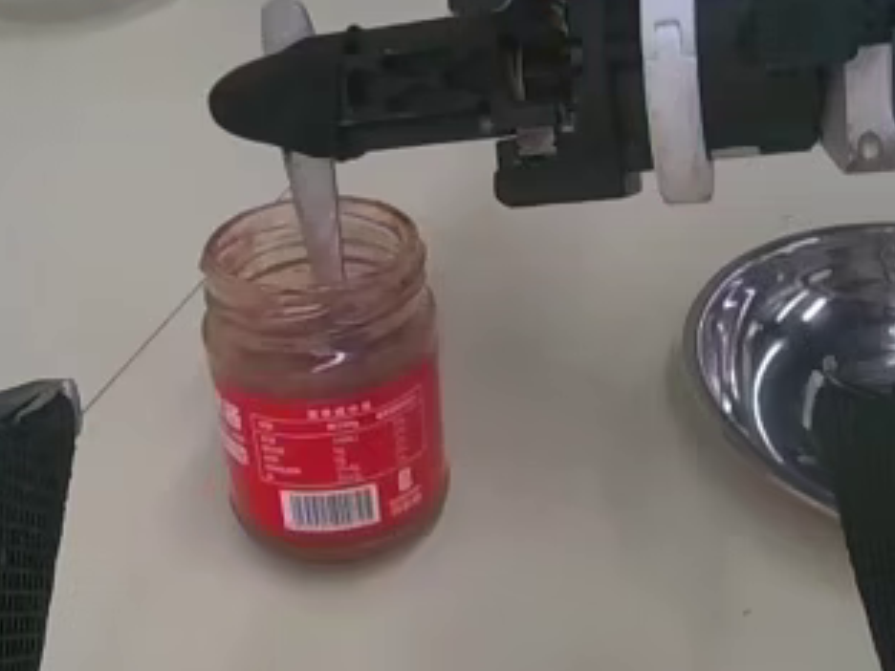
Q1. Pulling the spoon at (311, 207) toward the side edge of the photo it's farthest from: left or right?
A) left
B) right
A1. B

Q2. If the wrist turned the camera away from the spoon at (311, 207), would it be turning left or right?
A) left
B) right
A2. B

